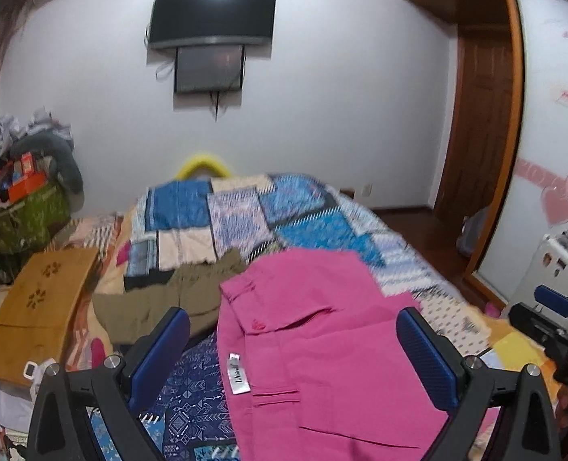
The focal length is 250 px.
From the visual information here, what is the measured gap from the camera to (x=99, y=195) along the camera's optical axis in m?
1.314

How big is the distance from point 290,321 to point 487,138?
2192 millimetres

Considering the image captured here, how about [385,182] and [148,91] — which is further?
[385,182]

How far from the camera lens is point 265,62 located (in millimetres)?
1283

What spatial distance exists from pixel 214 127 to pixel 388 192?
1.545m

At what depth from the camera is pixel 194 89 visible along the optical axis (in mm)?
1180

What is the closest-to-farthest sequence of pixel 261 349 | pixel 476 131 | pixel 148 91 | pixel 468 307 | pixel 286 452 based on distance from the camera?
pixel 286 452 < pixel 261 349 < pixel 468 307 < pixel 148 91 < pixel 476 131

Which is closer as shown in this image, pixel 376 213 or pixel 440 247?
pixel 440 247

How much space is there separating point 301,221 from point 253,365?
0.534 metres

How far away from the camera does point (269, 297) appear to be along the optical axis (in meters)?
0.378

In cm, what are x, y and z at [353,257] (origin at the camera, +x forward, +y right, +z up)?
(53.8, 15.5, -6.0)

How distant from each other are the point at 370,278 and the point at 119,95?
1.616m

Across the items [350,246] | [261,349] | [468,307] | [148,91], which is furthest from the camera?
[148,91]

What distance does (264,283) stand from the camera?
0.408 m

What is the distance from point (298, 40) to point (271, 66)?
0.269 meters

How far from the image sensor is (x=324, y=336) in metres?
0.299

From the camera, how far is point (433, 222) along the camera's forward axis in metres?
2.064

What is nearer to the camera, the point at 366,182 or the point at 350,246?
the point at 350,246

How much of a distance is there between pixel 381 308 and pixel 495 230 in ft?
4.256

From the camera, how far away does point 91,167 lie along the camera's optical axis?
3.994 ft

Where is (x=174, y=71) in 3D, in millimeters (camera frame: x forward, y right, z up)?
(1106, -631, 909)

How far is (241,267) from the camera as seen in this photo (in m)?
0.509

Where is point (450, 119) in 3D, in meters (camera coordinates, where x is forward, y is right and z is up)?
(1.785, 1.559, 1.077)
